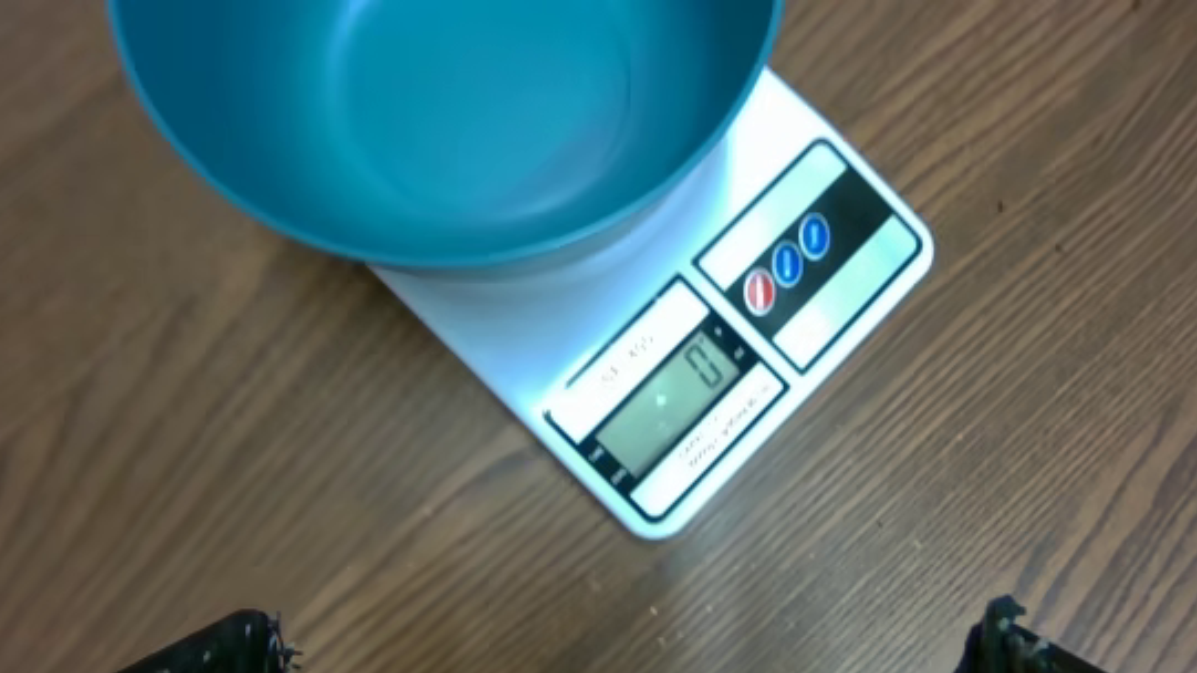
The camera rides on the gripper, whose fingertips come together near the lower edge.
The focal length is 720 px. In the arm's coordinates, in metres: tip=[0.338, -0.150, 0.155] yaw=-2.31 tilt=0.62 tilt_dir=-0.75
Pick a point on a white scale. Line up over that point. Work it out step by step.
White scale: at (653, 350)
Going straight down, the gripper lands at: (626, 570)
Gap right in the picture ≈ 0.008 m
Gap up in the picture ≈ 0.074 m
Picture right, in the arm's axes = (cos(yaw), sin(yaw)) = (cos(-2.31), sin(-2.31)) = (-0.674, -0.739)
Picture up, in the arm's axes = (-sin(yaw), cos(yaw)) = (0.739, -0.674)
Move = gap right · picture right + gap up · picture up = 0.008 · (-0.674, -0.739) + 0.074 · (0.739, -0.674) = (0.049, -0.056) m
New position = tip + move = (0.338, -0.150) + (0.049, -0.056) = (0.387, -0.206) m
Length of the move = √(0.049² + (-0.056)²) = 0.074 m
Lined up before the move (within 0.02 m)? 0.074 ≥ 0.02, so no
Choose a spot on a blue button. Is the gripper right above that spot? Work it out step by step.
Blue button: at (815, 235)
Going straight down, the gripper lands at: (626, 570)
Gap right in the picture ≈ 0.066 m
Gap up in the picture ≈ 0.117 m
Picture right, in the arm's axes = (cos(yaw), sin(yaw)) = (cos(-2.31), sin(-2.31)) = (-0.674, -0.739)
Picture up, in the arm's axes = (-sin(yaw), cos(yaw)) = (0.739, -0.674)
Move = gap right · picture right + gap up · picture up = 0.066 · (-0.674, -0.739) + 0.117 · (0.739, -0.674) = (0.042, -0.128) m
New position = tip + move = (0.338, -0.150) + (0.042, -0.128) = (0.380, -0.278) m
Length of the move = √(0.042² + (-0.128)²) = 0.135 m
Lined up (within 0.02 m)? 0.135 ≥ 0.02, so no
